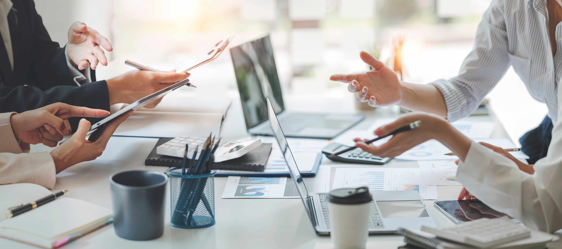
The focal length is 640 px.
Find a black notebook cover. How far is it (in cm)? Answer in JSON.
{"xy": [234, 164], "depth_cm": 134.7}
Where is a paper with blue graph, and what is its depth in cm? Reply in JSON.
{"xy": [274, 185], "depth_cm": 127.5}
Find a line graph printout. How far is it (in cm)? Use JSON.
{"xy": [385, 180], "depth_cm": 130.5}
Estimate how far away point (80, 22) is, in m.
1.461
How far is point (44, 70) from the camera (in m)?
1.462
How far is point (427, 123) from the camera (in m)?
1.053
